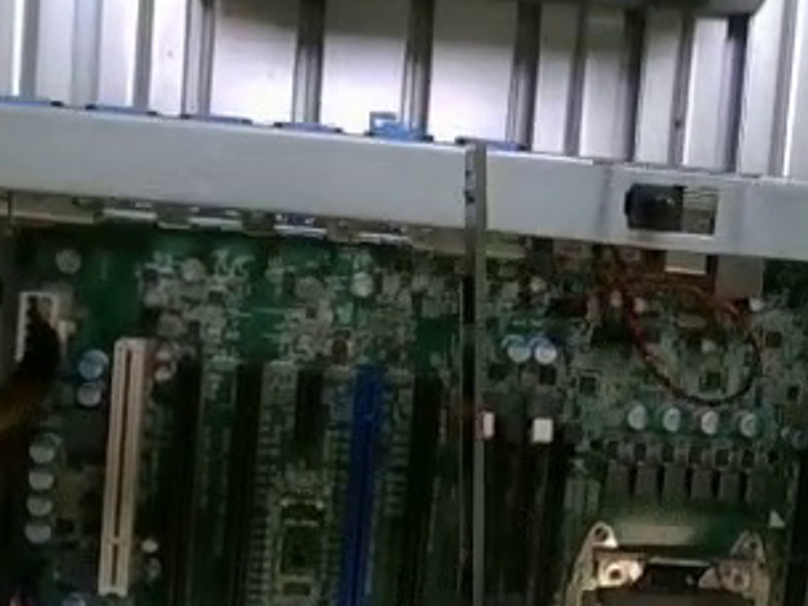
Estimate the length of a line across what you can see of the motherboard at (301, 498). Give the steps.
Physical span ≈ 27.2 cm
Edges: (19, 487), (786, 518)
Apparent span = sqrt((786 - 19)^2 + (518 - 487)^2) = 768 px
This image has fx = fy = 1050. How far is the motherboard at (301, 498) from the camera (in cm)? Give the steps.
Depth = focal length * physical span / apparent span = 1050 * 27.2 / 768 = 37.2 cm
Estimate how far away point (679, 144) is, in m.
0.389
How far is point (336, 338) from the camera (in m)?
0.363
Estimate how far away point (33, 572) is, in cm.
35.7
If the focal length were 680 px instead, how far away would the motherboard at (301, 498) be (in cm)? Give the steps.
Depth = focal length * physical span / apparent span = 680 * 27.2 / 768 = 24.1 cm
